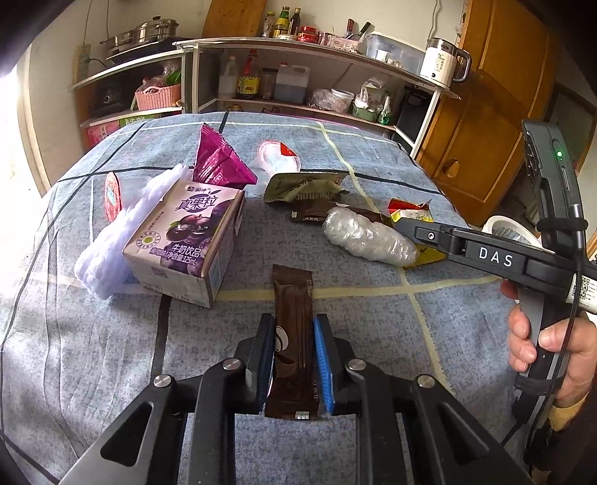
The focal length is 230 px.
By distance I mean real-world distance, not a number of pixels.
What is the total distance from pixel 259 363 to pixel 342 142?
34.8cm

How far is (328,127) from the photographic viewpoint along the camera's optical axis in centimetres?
35.4

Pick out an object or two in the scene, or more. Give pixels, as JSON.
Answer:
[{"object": "table", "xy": [93, 354]}]

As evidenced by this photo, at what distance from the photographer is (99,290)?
9.7 centimetres

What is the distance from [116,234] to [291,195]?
0.443 ft

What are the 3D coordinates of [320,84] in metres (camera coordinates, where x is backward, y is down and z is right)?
(-0.987, -0.974, 0.136)

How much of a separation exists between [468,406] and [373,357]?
0.271 feet

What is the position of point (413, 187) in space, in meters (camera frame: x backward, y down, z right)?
(-0.270, -0.100, 0.160)

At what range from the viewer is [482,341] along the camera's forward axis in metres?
0.13

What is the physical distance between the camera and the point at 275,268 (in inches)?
5.81

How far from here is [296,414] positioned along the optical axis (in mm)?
90

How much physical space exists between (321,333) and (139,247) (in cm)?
10.0

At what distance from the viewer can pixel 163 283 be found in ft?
0.36

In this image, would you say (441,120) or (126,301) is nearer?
(126,301)

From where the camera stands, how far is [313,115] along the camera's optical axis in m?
1.03

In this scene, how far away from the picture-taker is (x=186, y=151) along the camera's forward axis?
24.1 centimetres

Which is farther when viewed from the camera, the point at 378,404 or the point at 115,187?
the point at 115,187

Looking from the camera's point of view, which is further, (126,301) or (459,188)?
(459,188)
